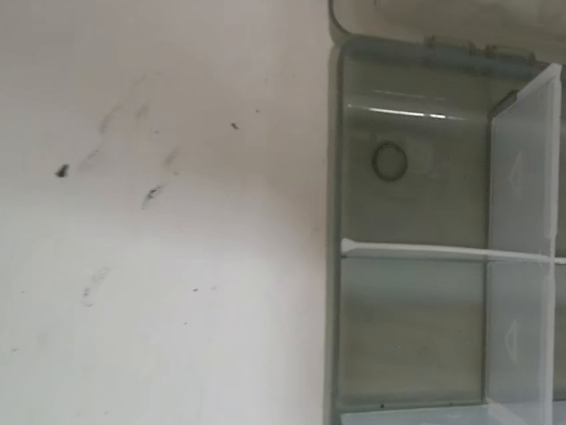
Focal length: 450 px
Operator: How far is point <53, 177> to point <115, 117>? (in centimetres)
Robot: Roughly 3.1 cm
Operator: Please report the distance between the lens and point <69, 64>. (in centimetres)
Robot: Roughly 20.9 cm
Operator: What's the depth to point <53, 177>? (in centimetres)
Robot: Roughly 20.4 cm
Operator: Does the gap between the lens and point <61, 370> exceed 12 cm? Write 1 for yes and 0 for no.
Robot: 1
Operator: Give the depth of point <115, 117> relative to the camera. (in centimetres)
Robot: Roughly 20.6 cm
Operator: please estimate depth for point <105, 346>
(in centimetres)
Robot: Roughly 19.6 cm
Operator: Can you measure point <69, 64> to point <401, 137>? (in centimetres)
Robot: Roughly 13.0 cm
